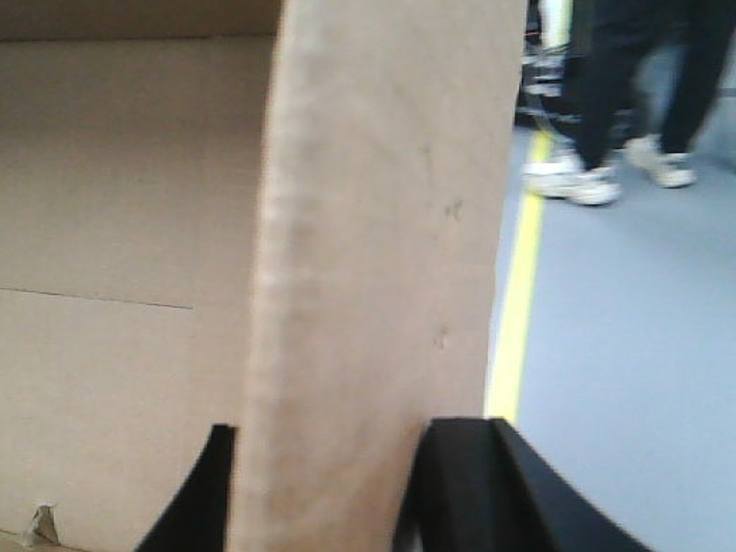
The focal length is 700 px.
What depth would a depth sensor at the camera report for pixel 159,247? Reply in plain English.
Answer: Pixel 159,247 sits about 34.7 centimeters away.
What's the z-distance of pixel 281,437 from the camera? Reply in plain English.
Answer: I'd say 6.9 centimeters.
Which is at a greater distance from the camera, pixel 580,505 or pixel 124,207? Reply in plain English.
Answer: The farther one is pixel 124,207.
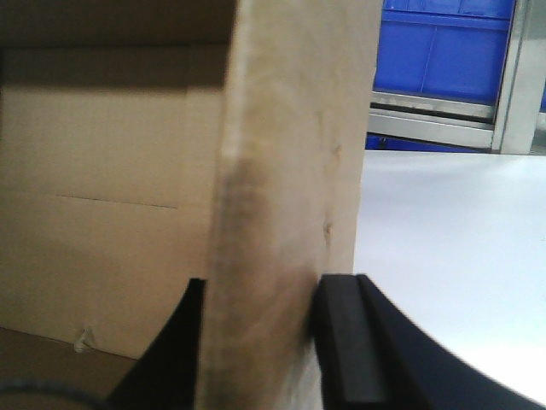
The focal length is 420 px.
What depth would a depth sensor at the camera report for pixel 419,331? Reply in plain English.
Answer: Pixel 419,331 sits about 8.2 centimeters away.
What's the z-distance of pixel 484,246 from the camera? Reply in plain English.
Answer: I'd say 50.3 centimeters.
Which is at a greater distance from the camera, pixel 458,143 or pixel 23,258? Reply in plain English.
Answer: The farther one is pixel 458,143.
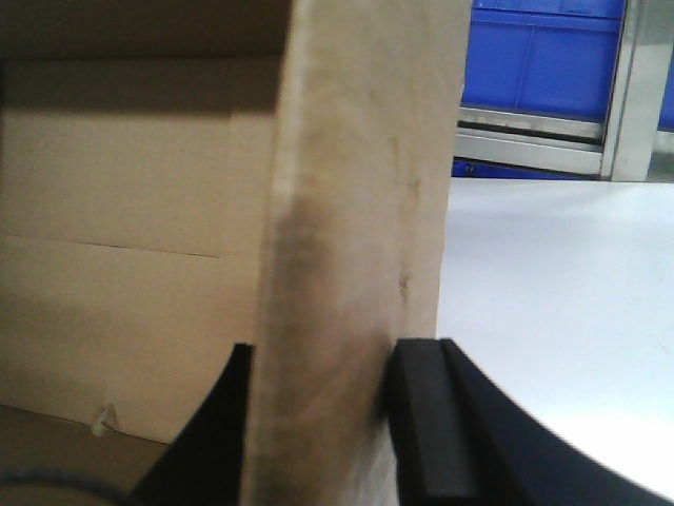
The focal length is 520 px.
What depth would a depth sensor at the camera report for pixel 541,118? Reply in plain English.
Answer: Pixel 541,118 sits about 81.7 centimeters away.
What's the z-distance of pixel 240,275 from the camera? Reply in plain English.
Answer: I'd say 34.4 centimeters.
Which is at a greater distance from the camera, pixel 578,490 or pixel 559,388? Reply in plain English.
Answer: The farther one is pixel 559,388.
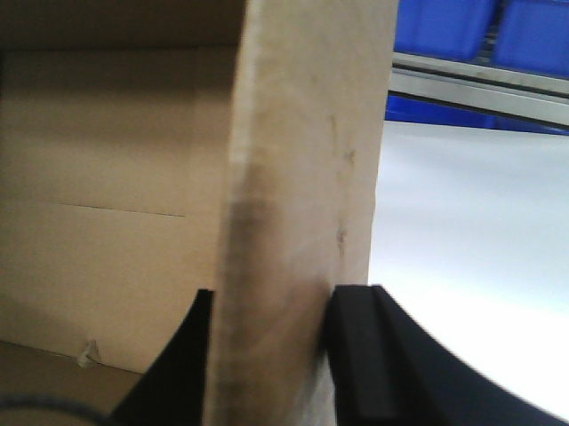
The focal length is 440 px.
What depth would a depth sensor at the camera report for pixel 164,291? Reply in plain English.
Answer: Pixel 164,291 sits about 35.8 centimeters away.
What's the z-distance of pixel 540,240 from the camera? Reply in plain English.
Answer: I'd say 55.5 centimeters.
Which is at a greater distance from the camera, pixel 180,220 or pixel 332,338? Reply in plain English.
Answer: The farther one is pixel 180,220.
